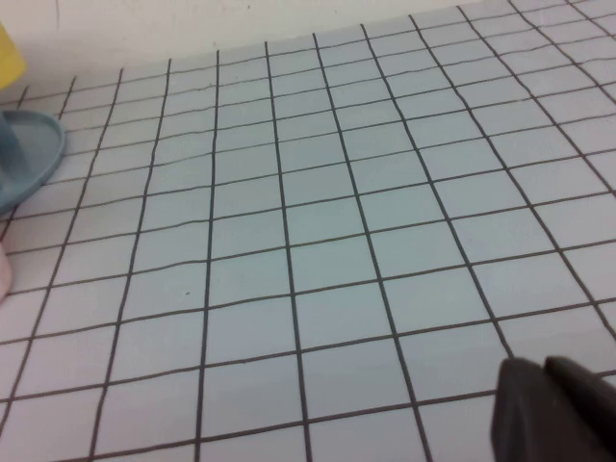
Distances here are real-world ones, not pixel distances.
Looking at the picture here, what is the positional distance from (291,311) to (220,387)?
54mm

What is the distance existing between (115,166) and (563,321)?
1.037 ft

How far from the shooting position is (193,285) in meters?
0.326

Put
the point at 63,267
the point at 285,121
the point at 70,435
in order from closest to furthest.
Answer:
the point at 70,435 < the point at 63,267 < the point at 285,121

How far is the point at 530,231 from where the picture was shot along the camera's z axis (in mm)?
323

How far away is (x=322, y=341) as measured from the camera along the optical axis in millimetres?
285

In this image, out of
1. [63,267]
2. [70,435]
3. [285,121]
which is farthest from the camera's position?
[285,121]

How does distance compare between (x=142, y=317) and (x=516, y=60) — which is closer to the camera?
(x=142, y=317)

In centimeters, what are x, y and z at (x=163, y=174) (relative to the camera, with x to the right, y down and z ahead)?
(-9.7, -4.5, 41.3)

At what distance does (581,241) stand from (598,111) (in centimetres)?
13.7

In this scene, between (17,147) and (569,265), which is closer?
(569,265)

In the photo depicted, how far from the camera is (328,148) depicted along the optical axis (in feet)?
1.350

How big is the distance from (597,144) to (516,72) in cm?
10.9

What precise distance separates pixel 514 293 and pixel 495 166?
0.109 metres

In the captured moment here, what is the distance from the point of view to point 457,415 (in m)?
0.247

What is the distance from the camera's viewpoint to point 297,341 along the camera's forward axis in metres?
0.287

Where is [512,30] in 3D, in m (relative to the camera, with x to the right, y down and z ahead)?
(0.185, -0.182, 0.511)

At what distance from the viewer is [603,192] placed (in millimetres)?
340

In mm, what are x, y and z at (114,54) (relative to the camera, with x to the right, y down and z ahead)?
(-176, -174, 555)

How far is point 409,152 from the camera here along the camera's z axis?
1.295ft

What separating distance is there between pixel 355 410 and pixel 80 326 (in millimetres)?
156

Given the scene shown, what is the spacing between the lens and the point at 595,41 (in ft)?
1.563

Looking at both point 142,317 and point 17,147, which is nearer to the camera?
point 142,317
